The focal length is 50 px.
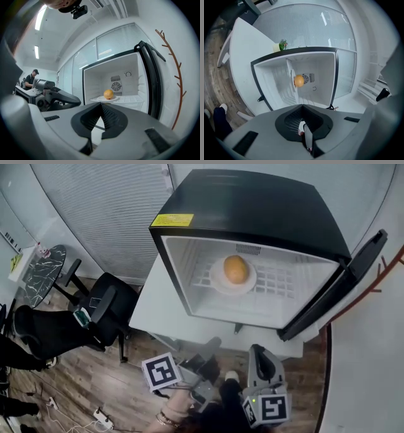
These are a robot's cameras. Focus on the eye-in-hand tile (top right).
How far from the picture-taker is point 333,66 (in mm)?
212

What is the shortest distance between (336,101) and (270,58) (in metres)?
1.372

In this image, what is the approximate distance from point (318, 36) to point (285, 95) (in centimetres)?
90.2

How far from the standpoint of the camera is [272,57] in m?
0.164

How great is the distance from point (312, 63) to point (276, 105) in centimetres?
44.3

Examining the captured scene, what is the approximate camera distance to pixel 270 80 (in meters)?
0.286

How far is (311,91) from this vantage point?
1.562 ft

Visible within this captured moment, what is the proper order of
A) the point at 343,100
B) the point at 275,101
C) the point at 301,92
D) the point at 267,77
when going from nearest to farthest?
the point at 267,77 → the point at 275,101 → the point at 301,92 → the point at 343,100

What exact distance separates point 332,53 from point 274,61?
0.276 meters

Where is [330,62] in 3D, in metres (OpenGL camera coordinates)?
(0.141, 0.094, -0.224)

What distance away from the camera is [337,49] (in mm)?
180

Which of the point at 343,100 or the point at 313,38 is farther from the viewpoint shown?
the point at 343,100

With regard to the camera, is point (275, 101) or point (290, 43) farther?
point (290, 43)

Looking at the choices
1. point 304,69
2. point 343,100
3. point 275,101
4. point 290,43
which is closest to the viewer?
point 275,101

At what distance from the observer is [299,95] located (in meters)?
0.466

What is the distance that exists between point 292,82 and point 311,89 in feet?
0.889

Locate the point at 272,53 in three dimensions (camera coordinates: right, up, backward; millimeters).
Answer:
(-130, 110, -159)

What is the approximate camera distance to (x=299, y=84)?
0.901ft

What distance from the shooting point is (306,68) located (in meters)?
0.396

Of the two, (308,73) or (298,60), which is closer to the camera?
(298,60)

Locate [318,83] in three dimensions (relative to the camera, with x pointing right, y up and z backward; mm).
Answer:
(143, -37, -451)

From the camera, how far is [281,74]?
0.385 meters

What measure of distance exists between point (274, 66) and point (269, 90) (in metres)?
0.184
